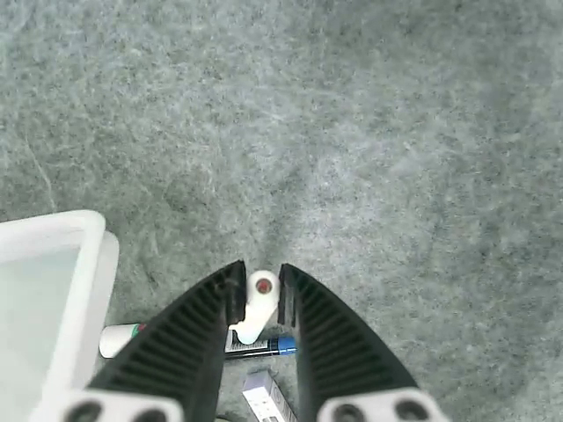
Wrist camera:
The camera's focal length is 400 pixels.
distance camera to point (139, 395): 7.7 cm
distance between point (543, 298) and point (139, 395): 22.2 cm
distant one of point (537, 139), point (463, 327): Point (463, 327)
